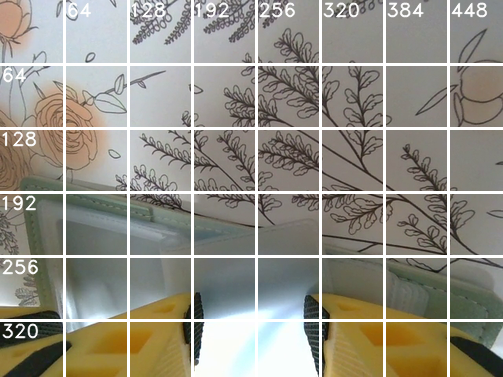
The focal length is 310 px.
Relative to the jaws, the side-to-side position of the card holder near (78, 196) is 6.5 centimetres to the left.
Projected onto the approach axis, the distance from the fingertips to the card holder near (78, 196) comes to 3.1 centimetres.
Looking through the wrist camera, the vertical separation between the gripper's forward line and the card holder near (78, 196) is 2.2 centimetres up.
